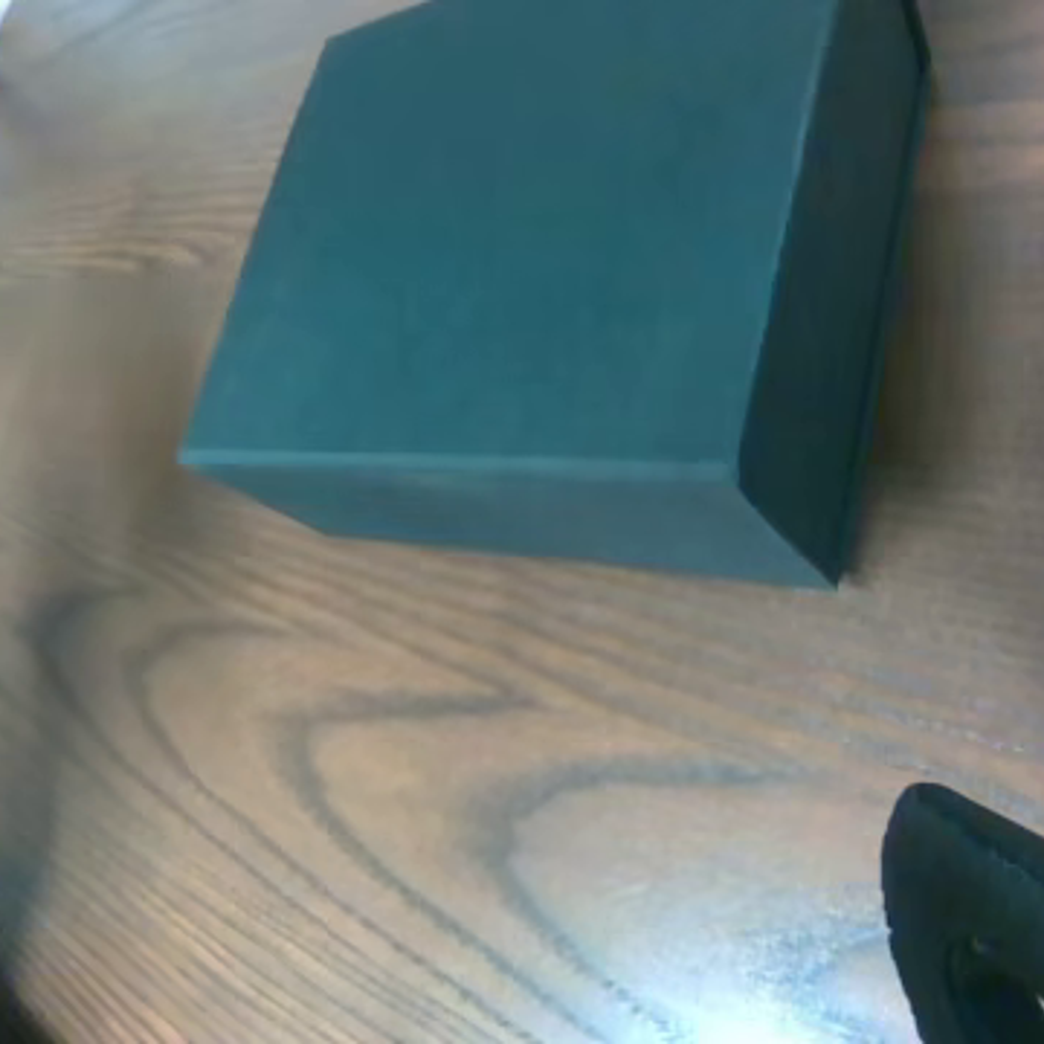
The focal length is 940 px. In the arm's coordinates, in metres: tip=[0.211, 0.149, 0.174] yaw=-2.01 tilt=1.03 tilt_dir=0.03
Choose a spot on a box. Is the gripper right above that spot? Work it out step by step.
Box: at (546, 366)
Spot straight below the gripper: (871, 922)
Gap right in the image ≈ -0.033 m
Gap up in the image ≈ 0.128 m
Image right, in the arm's axes = (cos(yaw), sin(yaw)) = (cos(-2.01), sin(-2.01)) = (-0.425, -0.905)
Image up, in the arm's axes = (-sin(yaw), cos(yaw)) = (0.905, -0.425)
Move = gap right · image right + gap up · image up = -0.033 · (-0.425, -0.905) + 0.128 · (0.905, -0.425) = (0.130, -0.025) m
New position = tip + move = (0.211, 0.149) + (0.130, -0.025) = (0.341, 0.124) m
Length of the move = √(0.130² + (-0.025)²) = 0.132 m
Lined up (within 0.02 m)? 0.132 ≥ 0.02, so no
